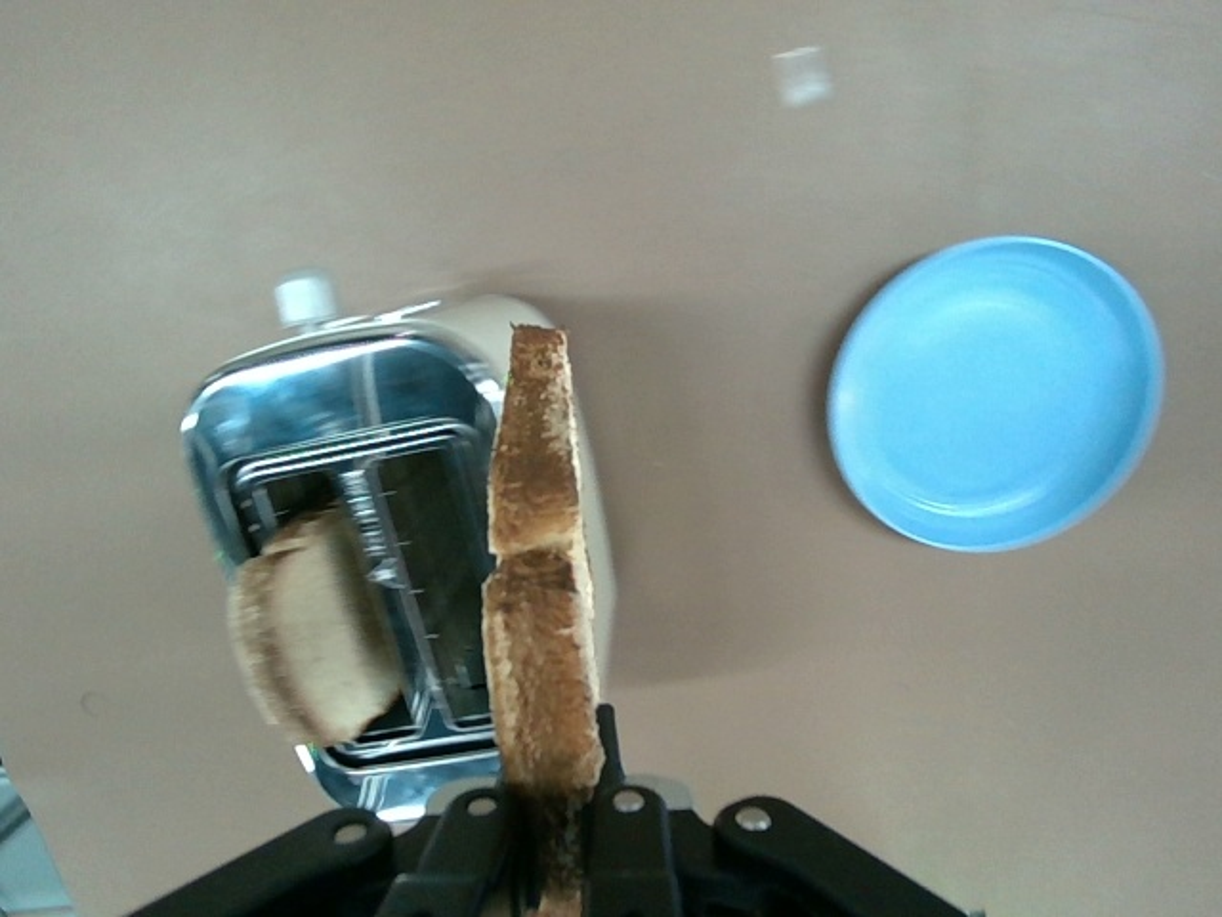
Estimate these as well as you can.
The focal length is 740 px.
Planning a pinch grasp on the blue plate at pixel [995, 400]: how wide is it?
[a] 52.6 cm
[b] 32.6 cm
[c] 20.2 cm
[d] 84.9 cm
[c] 20.2 cm
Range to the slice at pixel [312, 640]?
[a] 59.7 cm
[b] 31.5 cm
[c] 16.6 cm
[b] 31.5 cm
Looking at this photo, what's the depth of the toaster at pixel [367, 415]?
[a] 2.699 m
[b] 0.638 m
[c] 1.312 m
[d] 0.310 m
[d] 0.310 m
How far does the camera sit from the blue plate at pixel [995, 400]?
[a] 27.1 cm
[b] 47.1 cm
[b] 47.1 cm
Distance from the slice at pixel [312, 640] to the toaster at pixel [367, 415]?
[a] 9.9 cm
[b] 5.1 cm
[a] 9.9 cm
